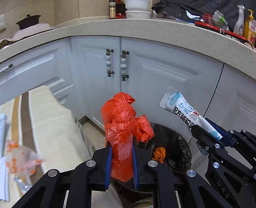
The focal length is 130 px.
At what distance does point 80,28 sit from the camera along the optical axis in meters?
0.476

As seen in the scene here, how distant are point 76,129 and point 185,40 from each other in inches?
12.37

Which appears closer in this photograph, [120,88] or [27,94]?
[27,94]

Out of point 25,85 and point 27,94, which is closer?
point 27,94

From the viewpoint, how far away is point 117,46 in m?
0.425

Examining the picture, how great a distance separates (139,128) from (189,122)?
7.5 centimetres

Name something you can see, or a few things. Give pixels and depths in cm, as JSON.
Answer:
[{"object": "black liner", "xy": [180, 146], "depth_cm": 38.2}, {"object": "knotted orange plastic bag", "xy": [122, 124], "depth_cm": 11.6}, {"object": "striped table", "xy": [45, 120], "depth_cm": 22.3}, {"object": "cluttered counter", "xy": [162, 29], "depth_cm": 26.7}]

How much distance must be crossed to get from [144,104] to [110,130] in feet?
1.242

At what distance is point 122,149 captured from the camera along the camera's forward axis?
0.350ft

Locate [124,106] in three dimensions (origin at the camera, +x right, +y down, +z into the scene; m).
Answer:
(-0.004, 0.002, 0.133)

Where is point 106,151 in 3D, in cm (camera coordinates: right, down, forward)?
(-1.7, 3.8, 9.5)

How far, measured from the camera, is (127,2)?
651 mm

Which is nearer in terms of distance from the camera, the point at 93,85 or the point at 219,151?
the point at 219,151

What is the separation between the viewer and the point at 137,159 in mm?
83

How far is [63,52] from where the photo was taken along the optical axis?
0.619m

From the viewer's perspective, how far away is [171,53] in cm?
31.5

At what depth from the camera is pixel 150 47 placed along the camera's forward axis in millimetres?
349

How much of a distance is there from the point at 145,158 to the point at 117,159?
0.032 meters
